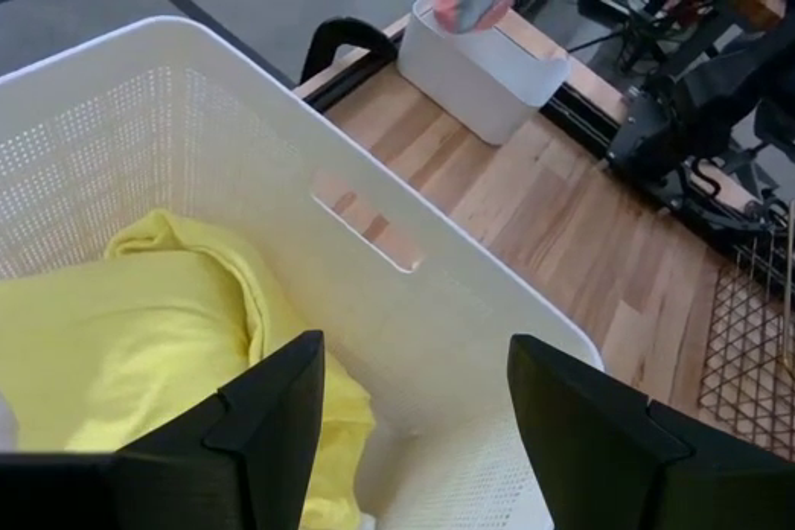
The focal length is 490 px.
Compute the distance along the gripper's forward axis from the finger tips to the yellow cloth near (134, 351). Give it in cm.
12.1
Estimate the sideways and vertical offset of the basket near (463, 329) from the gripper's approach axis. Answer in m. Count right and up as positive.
(+0.042, -0.073)
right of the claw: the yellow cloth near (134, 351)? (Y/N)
N.
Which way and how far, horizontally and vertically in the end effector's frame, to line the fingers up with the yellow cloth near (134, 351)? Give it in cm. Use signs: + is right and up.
(-13.0, -6.3)
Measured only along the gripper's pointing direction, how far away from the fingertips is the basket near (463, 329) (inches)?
6.6
